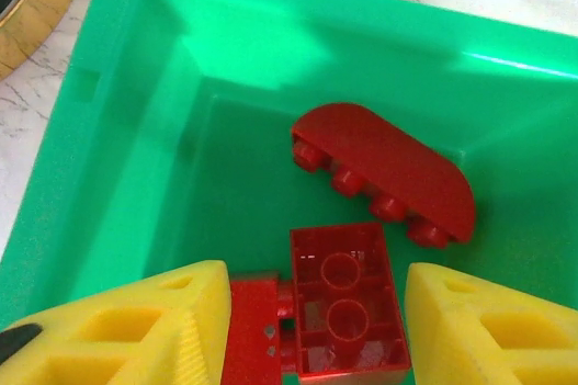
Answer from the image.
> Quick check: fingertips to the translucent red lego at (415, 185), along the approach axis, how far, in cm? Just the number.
3.9
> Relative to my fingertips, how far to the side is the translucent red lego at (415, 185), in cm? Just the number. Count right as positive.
+2.8
